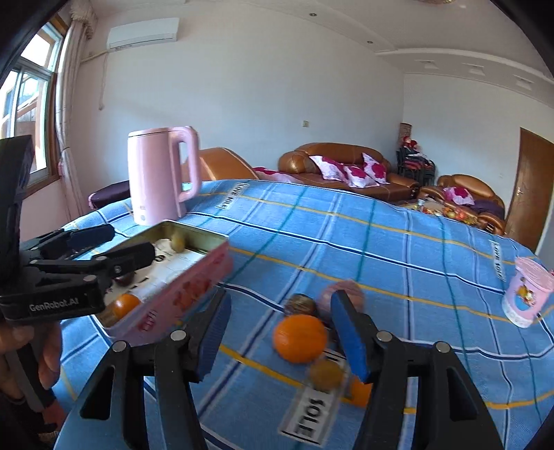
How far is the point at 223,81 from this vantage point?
6.049 feet

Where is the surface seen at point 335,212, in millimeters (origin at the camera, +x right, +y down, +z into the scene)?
(110, -52, 407)

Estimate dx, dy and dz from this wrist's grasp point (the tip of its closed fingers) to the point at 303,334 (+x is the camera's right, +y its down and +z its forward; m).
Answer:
(0.019, 0.043, 0.033)

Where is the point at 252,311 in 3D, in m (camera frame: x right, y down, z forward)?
(-0.030, 0.080, 0.225)

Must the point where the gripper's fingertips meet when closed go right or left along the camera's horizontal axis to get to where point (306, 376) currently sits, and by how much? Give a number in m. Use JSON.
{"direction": "right", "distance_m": 0.023}

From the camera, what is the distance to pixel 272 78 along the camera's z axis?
2.07 metres

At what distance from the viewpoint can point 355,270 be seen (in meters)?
0.29

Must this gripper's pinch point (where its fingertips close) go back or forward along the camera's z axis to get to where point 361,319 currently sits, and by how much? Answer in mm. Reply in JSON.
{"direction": "back", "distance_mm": 42}

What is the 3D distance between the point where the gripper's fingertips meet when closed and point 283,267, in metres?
0.17

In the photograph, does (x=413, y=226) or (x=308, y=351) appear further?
(x=413, y=226)

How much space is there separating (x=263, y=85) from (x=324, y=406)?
109.66 inches

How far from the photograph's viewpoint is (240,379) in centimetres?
15.1

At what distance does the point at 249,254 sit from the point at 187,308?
138mm

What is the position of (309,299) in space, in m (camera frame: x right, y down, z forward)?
(0.031, 0.065, 0.217)

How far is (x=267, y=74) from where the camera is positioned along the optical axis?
6.653ft

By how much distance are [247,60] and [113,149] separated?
1.81 metres

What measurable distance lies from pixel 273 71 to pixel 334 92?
103.0 cm

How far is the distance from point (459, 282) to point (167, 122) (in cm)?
248.7

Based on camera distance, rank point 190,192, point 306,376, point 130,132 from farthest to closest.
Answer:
point 130,132 > point 190,192 > point 306,376

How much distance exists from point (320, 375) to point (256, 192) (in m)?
0.41

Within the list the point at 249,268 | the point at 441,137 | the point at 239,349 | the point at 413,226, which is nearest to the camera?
the point at 239,349

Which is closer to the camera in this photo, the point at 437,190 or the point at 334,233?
the point at 334,233

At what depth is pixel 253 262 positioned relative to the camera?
309 mm

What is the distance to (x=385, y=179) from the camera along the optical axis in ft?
9.16

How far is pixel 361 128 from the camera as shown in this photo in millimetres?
3018

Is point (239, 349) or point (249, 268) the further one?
point (249, 268)

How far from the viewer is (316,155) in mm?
2463
